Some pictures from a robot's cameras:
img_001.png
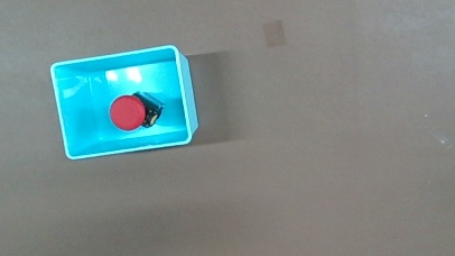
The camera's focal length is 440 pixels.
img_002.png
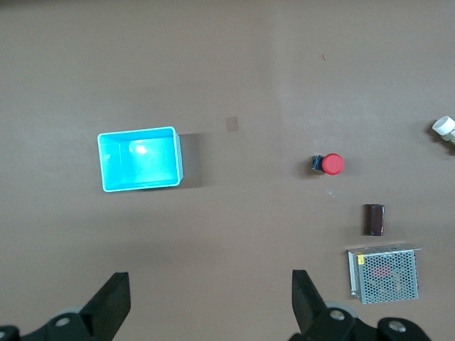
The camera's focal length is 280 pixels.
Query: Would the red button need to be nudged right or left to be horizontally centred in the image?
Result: Left
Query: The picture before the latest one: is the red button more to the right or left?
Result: Left
